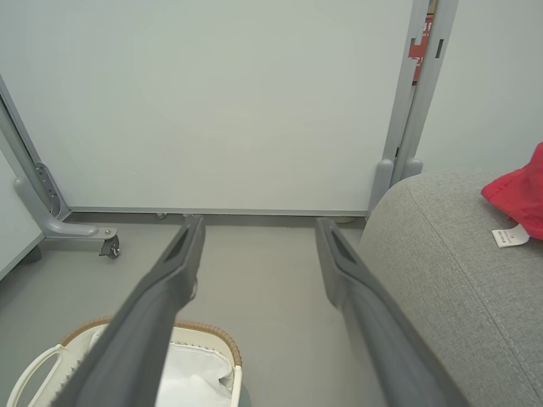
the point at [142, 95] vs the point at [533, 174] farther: point at [142, 95]
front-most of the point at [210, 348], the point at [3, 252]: point at [210, 348]
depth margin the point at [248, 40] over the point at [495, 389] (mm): 401
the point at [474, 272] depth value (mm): 282
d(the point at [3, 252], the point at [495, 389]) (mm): 972
